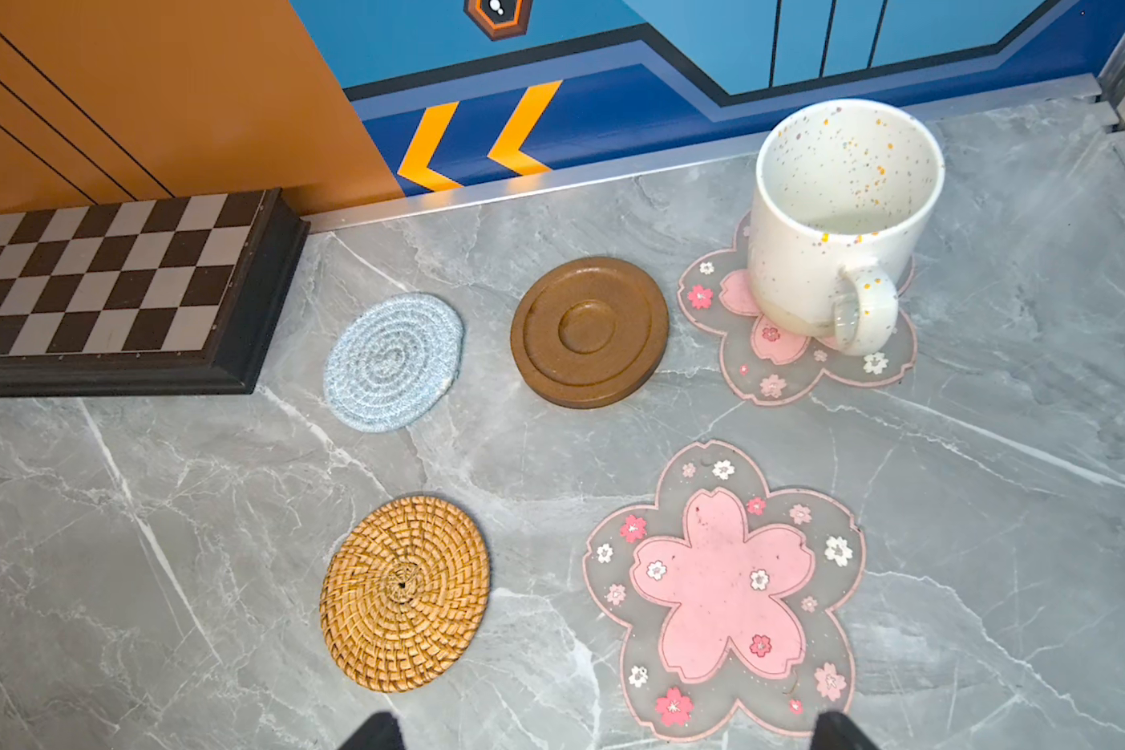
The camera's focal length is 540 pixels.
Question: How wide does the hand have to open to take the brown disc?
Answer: 0.109 meters

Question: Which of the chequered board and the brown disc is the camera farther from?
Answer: the chequered board

